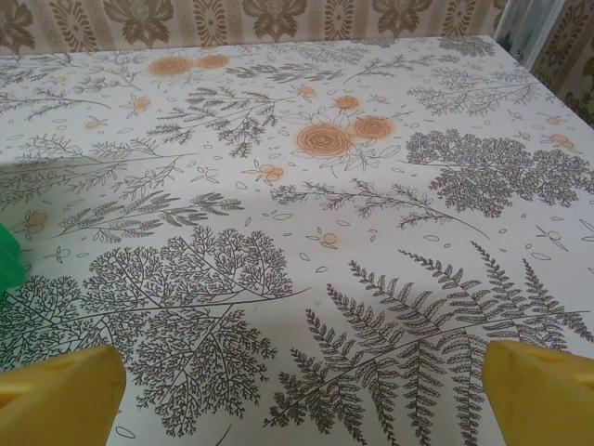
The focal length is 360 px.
**Does point <367, 164> appear closer to the camera than point <32, 45> in this picture?**
Yes.

**Does point <487, 321> appear closer to the camera than point <116, 235> in this picture?**
Yes.

**Does point <249, 373> appear closer to the camera than point <104, 373> in this picture?**
No.

**what is distance between point <32, 45> and point <487, 321>
Measure in inches.**
About 19.5 inches.

**Range to point <245, 364> in inches?**
About 6.3 inches.

